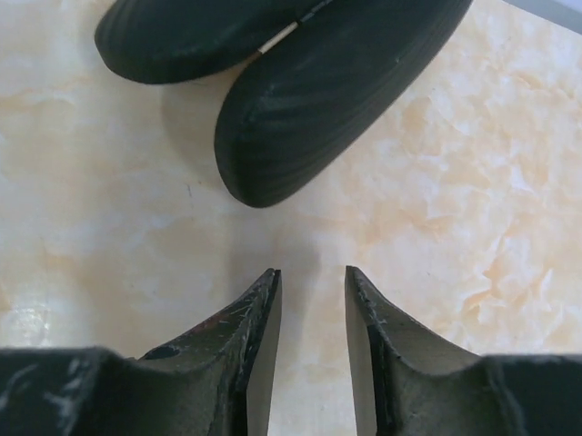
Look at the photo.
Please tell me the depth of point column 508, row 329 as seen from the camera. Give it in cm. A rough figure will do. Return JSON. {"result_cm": 21}
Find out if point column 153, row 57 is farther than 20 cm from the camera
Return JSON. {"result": false}
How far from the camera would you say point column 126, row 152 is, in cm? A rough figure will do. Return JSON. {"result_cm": 14}
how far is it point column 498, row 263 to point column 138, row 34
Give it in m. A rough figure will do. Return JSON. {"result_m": 0.20}
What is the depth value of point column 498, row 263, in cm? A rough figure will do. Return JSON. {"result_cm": 21}
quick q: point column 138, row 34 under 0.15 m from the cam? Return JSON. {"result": true}
